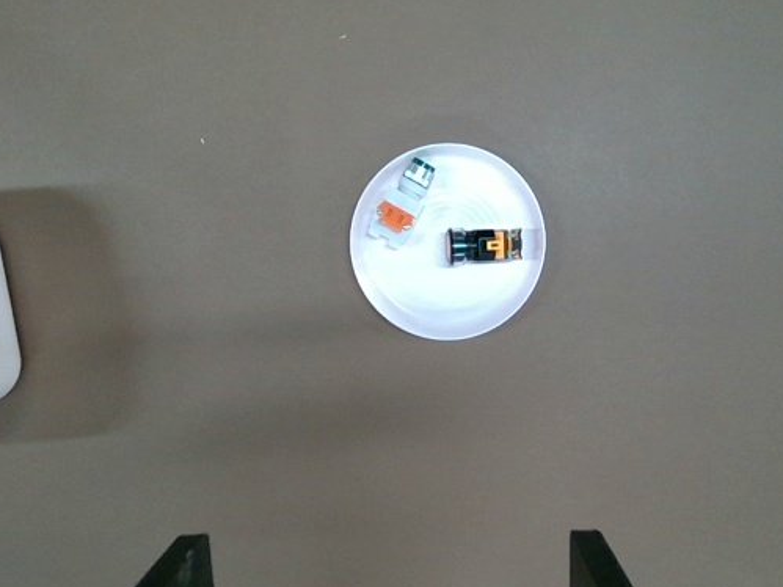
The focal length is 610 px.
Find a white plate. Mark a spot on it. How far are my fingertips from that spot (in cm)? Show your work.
Where the fingertips would meet: at (390, 543), depth ~ 16.4 cm
White plate: at (435, 300), depth ~ 59.7 cm
Ahead = object depth - fingertip depth = 59.7 - 16.4 = 43.3 cm
Right of the fingertips ~ 1.6 cm
Down from the fingertips ~ -8.1 cm
Total distance = sqrt(ahead**2 + right**2 + down**2) = sqrt(43.3**2 + 1.6**2 + (-8.1)**2) = 44.1 cm
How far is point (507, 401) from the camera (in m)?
0.608
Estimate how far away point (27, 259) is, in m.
0.611
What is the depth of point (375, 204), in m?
0.576
